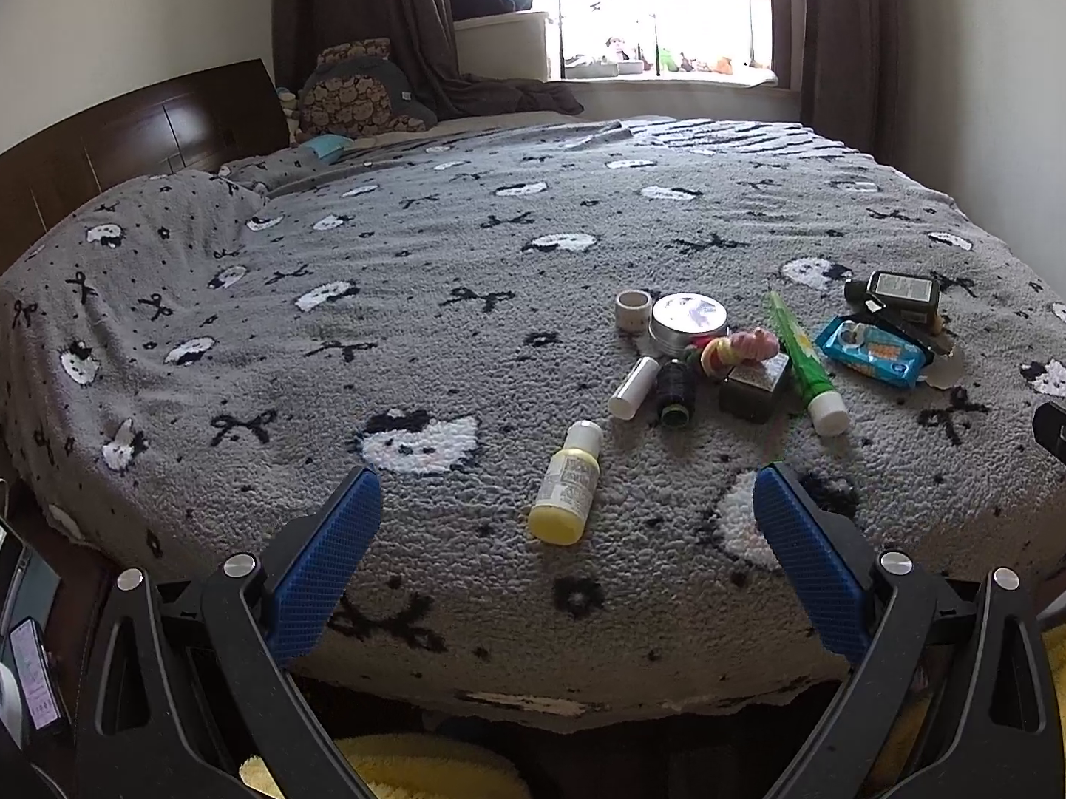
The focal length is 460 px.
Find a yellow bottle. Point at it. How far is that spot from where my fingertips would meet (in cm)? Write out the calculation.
Where the fingertips would meet: pixel (571, 459), depth ~ 13.1 cm
Yellow bottle: pixel (566, 492), depth ~ 24.1 cm
Ahead = object depth - fingertip depth = 24.1 - 13.1 = 11.0 cm
Right of the fingertips ~ -0.3 cm
Down from the fingertips ~ 4.9 cm
Total distance = sqrt(ahead**2 + right**2 + down**2) = sqrt(11.0**2 + (-0.3)**2 + 4.9**2) = 12.0 cm
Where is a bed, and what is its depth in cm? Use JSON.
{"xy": [274, 324], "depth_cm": 47.5}
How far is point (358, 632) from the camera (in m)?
0.220
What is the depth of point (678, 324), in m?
0.363
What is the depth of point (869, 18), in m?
1.152
